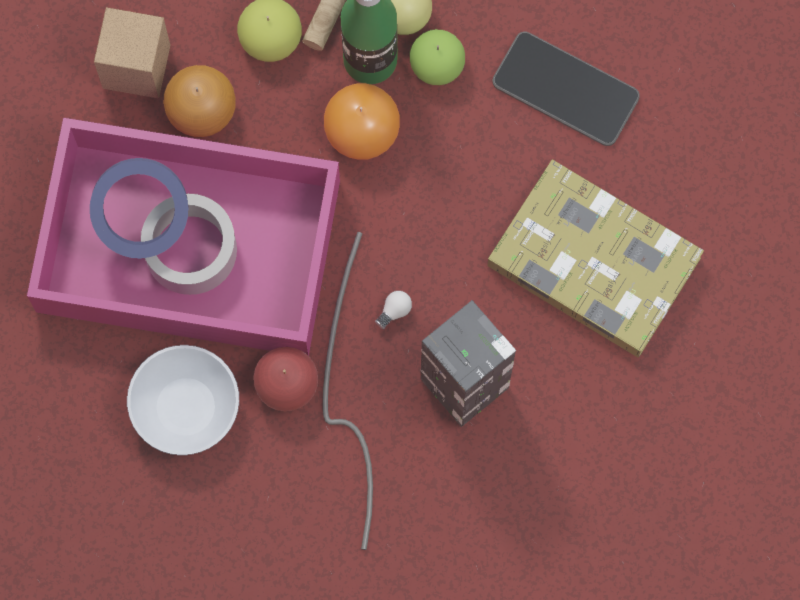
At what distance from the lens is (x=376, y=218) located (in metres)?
3.041

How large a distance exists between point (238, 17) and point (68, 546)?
0.618 metres

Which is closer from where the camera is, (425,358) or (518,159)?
(425,358)

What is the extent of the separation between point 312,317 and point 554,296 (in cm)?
26.1

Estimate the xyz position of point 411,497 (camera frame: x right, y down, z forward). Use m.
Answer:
(0.012, 0.211, 2.969)

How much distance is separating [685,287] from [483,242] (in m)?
0.225

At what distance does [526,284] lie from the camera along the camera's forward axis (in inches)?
118.18

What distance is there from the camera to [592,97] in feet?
10.057

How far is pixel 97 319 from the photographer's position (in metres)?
2.999

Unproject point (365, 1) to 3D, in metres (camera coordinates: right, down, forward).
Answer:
(-0.035, -0.307, 2.859)

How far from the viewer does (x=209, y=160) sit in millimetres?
3022

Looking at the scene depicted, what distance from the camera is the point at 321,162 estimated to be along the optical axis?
9.771 ft

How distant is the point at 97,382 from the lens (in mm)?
2998

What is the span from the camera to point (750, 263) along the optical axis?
303.0 centimetres

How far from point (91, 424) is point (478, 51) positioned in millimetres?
594
